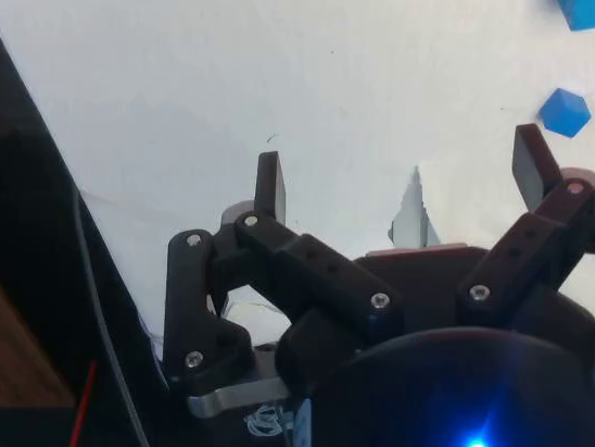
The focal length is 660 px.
> how wide the smaller blue cube @ (x=565, y=113) is, in inches?
1.6 in
> From the camera, how far is the smaller blue cube @ (x=565, y=113), in inches?
23.5 in
